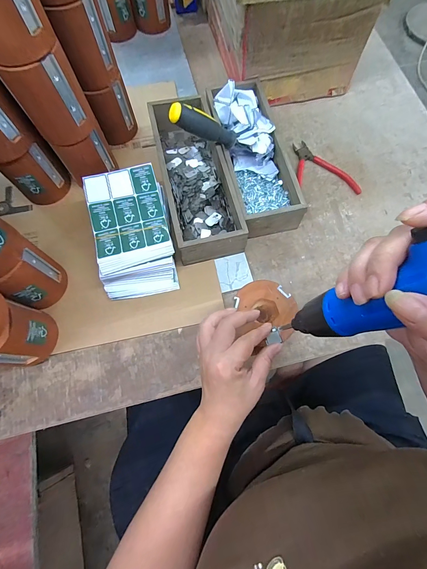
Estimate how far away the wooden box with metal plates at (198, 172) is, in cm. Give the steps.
Edge pixels: (176, 100), (207, 261)
Real span ≈ 27.1 cm
Span in pixels = √((207 − 176)² + (261 − 100)²) = 164 px
Focal length ≈ 280 px
Distance from the camera = focal length × real span / span in pixels = 280 × 27.1 / 164 = 46.3 cm
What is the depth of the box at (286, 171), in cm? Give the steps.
Edge pixels: (238, 82), (284, 231)
Real span ≈ 26.6 cm
Span in pixels = √((284 − 238)² + (231 − 82)²) = 156 px
Distance from the camera = focal length × real span / span in pixels = 280 × 26.6 / 156 = 47.7 cm
